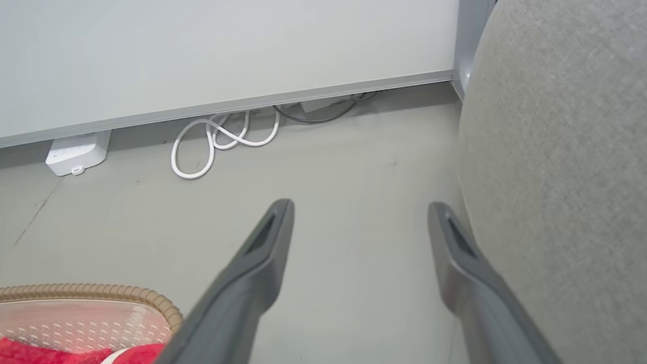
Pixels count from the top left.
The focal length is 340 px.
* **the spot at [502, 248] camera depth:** 21.3 cm
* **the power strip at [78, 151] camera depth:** 65.0 cm
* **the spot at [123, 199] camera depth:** 58.6 cm
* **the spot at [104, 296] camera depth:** 27.6 cm
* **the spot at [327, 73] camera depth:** 54.4 cm
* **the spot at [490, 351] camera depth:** 5.8 cm
